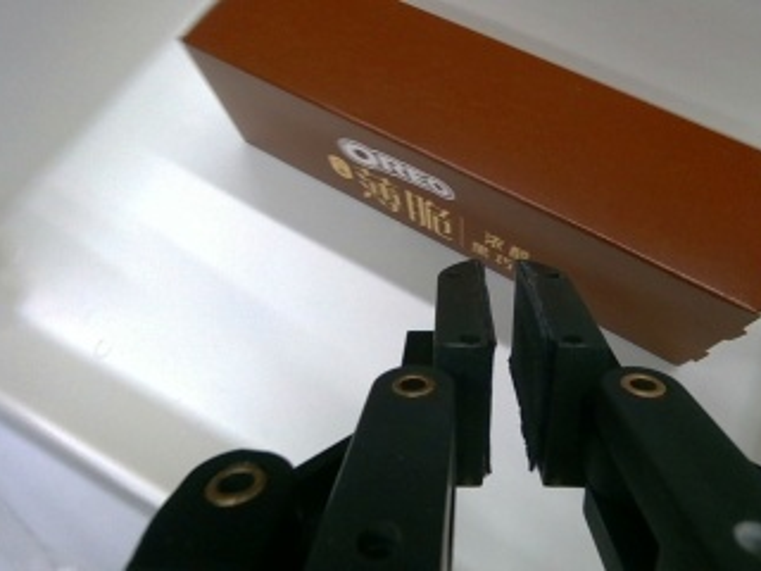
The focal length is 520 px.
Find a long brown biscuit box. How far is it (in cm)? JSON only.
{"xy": [521, 153], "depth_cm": 13.9}
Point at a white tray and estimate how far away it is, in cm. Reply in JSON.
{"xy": [189, 274], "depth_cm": 18.6}
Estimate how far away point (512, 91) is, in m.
0.146
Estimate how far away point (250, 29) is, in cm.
15.6
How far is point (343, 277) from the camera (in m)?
0.186
